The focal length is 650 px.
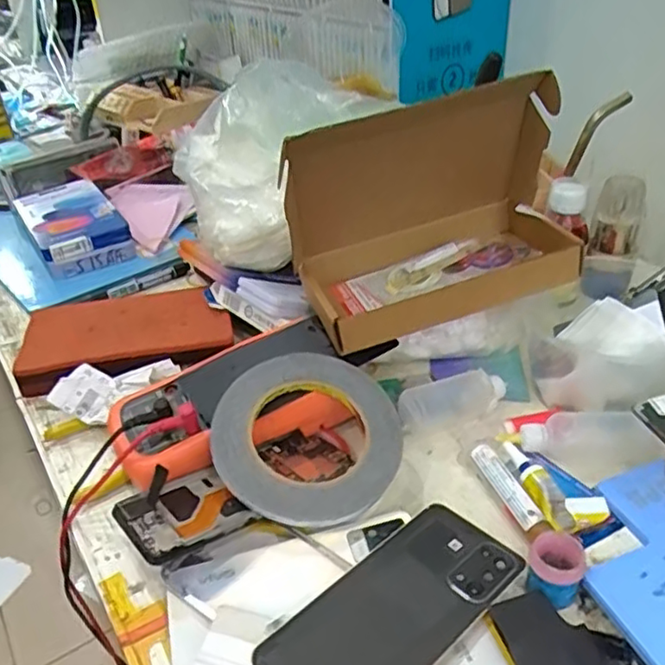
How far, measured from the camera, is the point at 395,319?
0.472 metres

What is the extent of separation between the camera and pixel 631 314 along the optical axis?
51.3cm

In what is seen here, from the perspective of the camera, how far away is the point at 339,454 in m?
0.462

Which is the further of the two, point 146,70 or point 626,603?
point 146,70

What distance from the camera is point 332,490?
0.407 meters

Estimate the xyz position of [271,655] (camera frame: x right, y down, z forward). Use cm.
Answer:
(-3.2, 16.9, 33.8)

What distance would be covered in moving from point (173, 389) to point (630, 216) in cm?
44.5

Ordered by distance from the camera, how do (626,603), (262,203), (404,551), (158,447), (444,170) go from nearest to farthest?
1. (626,603)
2. (404,551)
3. (158,447)
4. (444,170)
5. (262,203)

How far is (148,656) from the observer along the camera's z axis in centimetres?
36.3

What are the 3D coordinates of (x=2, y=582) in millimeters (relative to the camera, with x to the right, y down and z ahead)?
(-686, 520, 1341)

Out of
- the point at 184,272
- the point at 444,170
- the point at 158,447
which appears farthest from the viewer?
the point at 184,272

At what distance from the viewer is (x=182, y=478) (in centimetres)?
44.5

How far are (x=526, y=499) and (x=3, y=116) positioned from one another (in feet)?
4.087

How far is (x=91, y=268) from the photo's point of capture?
75.5 cm

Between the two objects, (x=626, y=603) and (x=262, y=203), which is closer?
(x=626, y=603)

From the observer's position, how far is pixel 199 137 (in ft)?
2.112

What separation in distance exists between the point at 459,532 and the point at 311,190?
263 mm

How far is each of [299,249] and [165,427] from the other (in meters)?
0.187

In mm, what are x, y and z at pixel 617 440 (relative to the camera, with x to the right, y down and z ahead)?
(203, 77, 461)

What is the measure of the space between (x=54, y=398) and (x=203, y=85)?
70.1 cm

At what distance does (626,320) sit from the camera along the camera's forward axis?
1.682 feet

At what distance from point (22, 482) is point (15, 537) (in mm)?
128

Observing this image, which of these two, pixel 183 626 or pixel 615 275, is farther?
pixel 615 275
